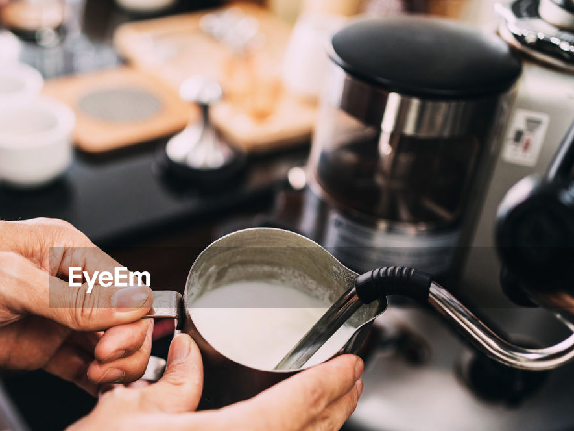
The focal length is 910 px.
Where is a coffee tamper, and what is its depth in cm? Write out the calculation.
Location: (200, 139)
Opposite edges: (198, 74), (202, 182)
Apparent size = √((202 - 198)² + (182 - 74)²) = 108 px
Actual size ≈ 9.6 cm
Depth = focal length · actual size / apparent size = 910 · 9.6 / 108 = 80.9 cm
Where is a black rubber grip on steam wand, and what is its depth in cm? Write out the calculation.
Location: (393, 283)
Opposite edges: (355, 285), (431, 282)
Apparent size = √((431 - 355)² + (285 - 282)²) = 76 px
Actual size ≈ 3.8 cm
Depth = focal length · actual size / apparent size = 910 · 3.8 / 76 = 45.5 cm
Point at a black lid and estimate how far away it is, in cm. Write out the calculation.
Location: (425, 56)
Opposite edges: (333, 45), (520, 70)
Apparent size = √((520 - 333)² + (70 - 45)²) = 189 px
Actual size ≈ 11.8 cm
Depth = focal length · actual size / apparent size = 910 · 11.8 / 189 = 56.8 cm
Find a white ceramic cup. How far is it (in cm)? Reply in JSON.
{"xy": [13, 139], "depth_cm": 76.6}
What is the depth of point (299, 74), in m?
0.895
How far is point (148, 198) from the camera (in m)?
0.810
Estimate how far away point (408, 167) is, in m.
0.610
